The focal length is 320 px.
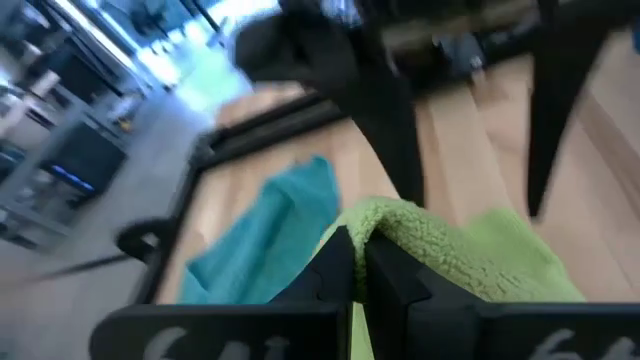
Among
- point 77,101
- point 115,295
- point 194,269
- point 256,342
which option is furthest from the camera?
point 77,101

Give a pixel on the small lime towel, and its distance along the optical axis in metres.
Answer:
(385,216), 0.099 metres

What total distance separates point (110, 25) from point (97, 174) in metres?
1.938

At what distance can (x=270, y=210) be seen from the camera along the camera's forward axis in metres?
0.360

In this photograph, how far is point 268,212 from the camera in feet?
1.179

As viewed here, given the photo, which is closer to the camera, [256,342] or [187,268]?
[256,342]

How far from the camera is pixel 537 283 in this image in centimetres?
20.5

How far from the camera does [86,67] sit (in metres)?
3.459

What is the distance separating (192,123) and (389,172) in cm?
310.7

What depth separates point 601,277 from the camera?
0.200 meters

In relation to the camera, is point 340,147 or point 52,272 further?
point 52,272

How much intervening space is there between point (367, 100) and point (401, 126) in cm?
1.9

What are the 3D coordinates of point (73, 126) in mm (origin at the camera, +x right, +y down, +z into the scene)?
(-2138, -488, 2746)

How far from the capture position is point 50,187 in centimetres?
286.9

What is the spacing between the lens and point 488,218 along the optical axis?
25.4 centimetres

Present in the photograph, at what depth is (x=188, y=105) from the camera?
327.7cm

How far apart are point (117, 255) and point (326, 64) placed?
2589mm

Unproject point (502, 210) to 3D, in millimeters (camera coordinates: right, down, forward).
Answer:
(141, 21, 252)
